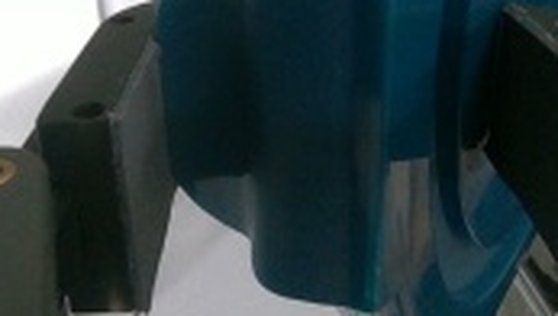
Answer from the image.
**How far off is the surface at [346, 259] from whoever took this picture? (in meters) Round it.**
0.10 meters.

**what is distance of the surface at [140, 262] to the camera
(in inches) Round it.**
3 inches.

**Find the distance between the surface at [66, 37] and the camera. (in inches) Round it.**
8 inches.

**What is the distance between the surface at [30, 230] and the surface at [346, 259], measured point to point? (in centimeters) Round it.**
5 centimeters.

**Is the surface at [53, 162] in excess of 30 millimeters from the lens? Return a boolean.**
True

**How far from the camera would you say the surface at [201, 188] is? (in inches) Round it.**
4 inches.

